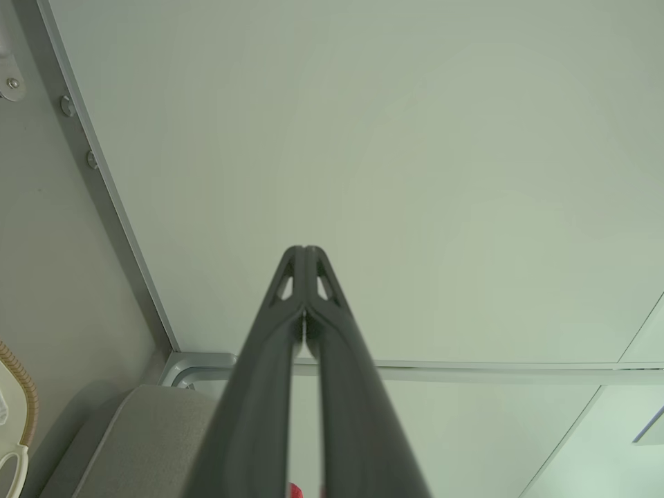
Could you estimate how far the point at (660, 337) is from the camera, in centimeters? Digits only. 77.9
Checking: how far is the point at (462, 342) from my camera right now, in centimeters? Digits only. 83.0
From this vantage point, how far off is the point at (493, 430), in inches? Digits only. 39.6
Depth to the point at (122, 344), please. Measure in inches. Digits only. 29.4
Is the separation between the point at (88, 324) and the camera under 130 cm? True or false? true
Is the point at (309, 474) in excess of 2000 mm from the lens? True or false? false
